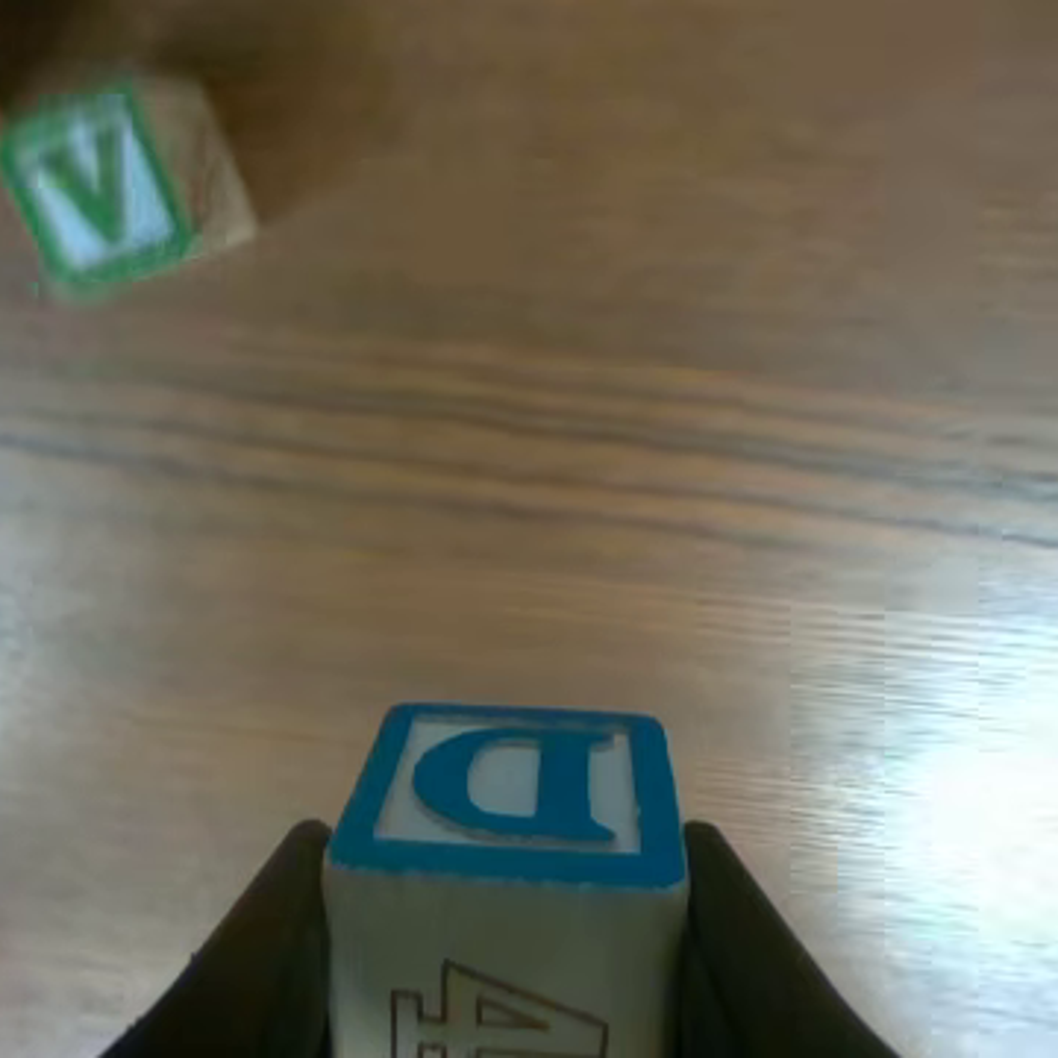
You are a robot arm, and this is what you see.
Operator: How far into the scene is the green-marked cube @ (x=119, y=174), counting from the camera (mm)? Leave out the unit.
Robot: 164
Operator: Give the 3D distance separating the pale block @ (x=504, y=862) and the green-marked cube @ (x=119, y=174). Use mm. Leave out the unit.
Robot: 140
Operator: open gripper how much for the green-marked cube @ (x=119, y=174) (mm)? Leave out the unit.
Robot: 40
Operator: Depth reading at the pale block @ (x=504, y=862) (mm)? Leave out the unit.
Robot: 80
